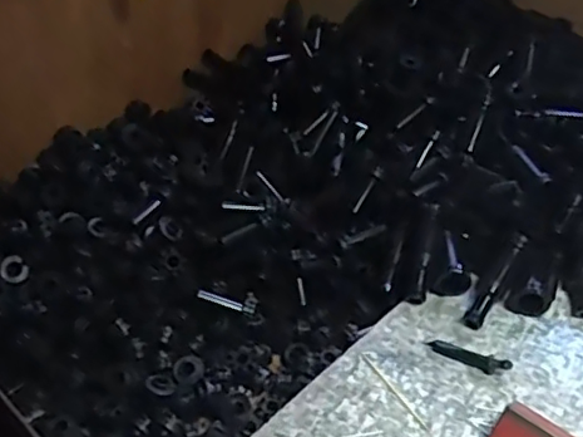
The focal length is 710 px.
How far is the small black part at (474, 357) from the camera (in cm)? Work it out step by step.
Edges: (426, 344), (512, 368)
Real size ~ 5.5 cm
Size in pixels = sqrt((512 - 426)**2 + (368 - 344)**2) = 89 px
Distance = focal length * real size / size in pixels = 710 * 5.5 / 89 = 43.9 cm
